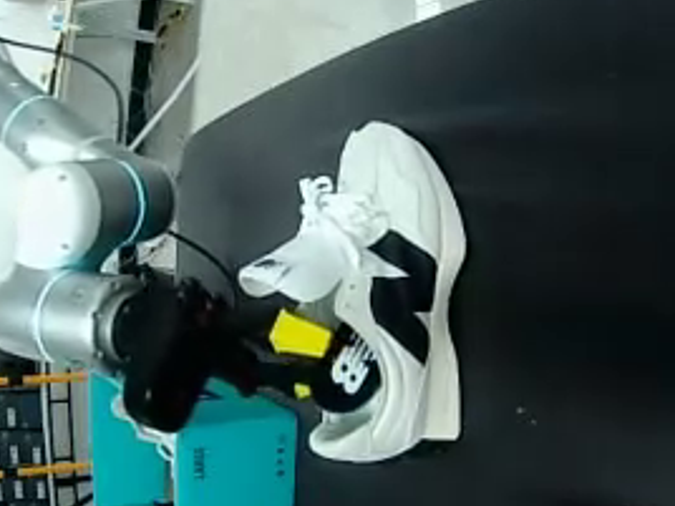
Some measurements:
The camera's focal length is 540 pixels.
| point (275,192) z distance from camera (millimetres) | 667 |
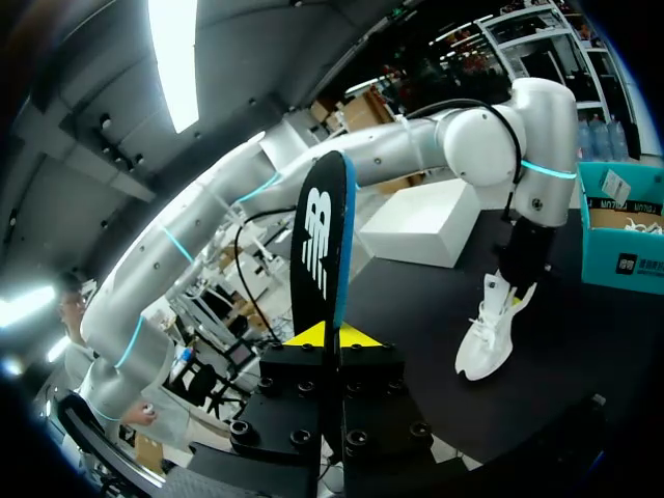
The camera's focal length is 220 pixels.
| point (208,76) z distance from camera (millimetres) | 2162 |
